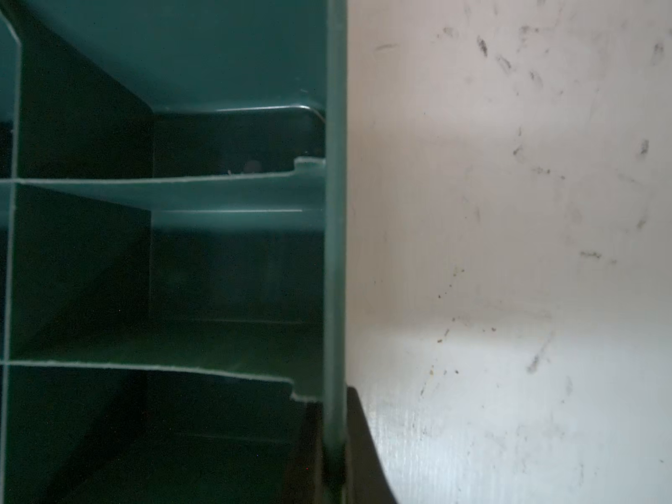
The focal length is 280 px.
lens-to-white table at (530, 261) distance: 0.145 m
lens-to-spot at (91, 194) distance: 0.114 m
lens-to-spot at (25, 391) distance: 0.100 m
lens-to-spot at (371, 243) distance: 0.151 m
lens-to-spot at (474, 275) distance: 0.147 m
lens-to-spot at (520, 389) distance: 0.145 m
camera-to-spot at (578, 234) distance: 0.143 m
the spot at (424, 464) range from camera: 0.148 m
